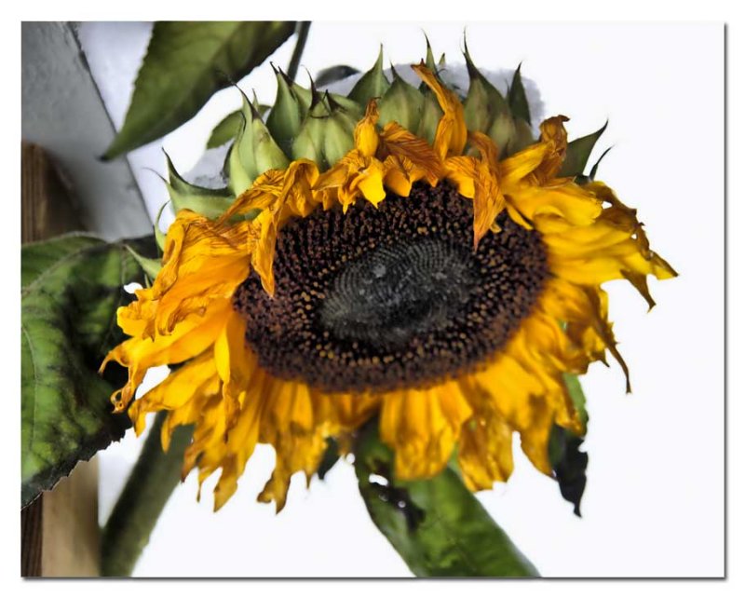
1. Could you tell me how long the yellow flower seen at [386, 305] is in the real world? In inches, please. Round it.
9 in.
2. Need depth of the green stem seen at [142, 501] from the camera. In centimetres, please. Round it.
72 cm.
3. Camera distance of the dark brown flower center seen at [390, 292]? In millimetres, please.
662 mm.
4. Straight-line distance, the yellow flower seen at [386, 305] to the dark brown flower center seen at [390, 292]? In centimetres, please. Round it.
1 cm.
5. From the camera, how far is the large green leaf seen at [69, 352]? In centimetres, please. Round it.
67 cm.
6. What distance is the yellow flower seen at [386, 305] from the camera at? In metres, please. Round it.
0.67 m.
